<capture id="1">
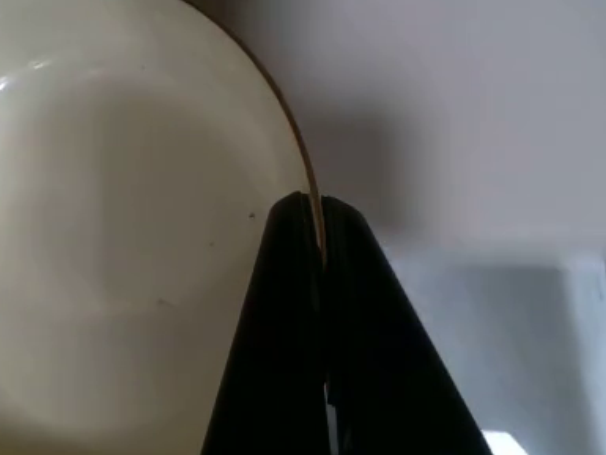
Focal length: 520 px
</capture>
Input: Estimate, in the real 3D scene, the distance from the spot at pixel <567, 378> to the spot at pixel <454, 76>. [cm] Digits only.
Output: 33.4
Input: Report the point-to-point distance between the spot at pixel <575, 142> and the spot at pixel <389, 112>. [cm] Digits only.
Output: 14.8
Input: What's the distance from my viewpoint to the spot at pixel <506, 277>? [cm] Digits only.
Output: 55.2
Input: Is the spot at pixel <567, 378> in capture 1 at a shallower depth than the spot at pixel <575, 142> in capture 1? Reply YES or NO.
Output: NO
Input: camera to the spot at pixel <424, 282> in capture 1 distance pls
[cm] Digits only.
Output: 56.6
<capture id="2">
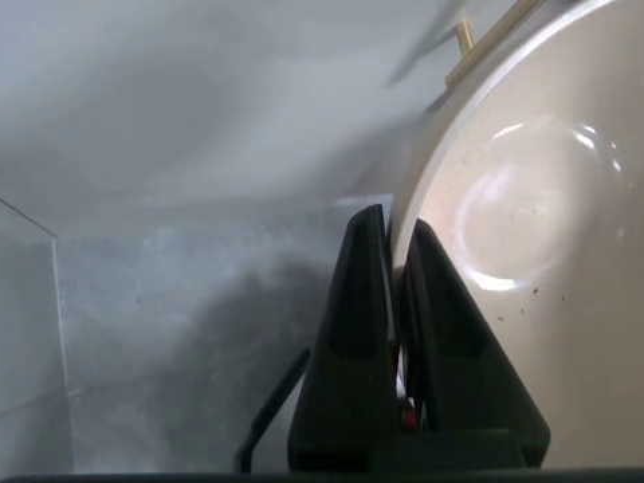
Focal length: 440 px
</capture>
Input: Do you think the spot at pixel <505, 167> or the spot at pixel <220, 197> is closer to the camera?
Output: spot at pixel <505, 167>
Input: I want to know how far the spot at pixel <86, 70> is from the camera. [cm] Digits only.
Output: 24.3
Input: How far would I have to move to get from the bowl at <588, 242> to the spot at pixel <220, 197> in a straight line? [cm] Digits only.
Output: 40.7
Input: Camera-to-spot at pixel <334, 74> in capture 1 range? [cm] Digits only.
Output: 44.6
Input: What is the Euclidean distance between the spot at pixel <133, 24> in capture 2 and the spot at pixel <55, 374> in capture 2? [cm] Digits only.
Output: 62.4
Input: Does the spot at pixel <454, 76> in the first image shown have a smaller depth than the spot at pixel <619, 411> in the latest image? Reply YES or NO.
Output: NO
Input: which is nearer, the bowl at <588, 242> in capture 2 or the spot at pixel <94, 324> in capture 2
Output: bowl at <588, 242> in capture 2
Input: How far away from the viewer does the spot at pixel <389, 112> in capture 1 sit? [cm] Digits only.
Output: 45.0
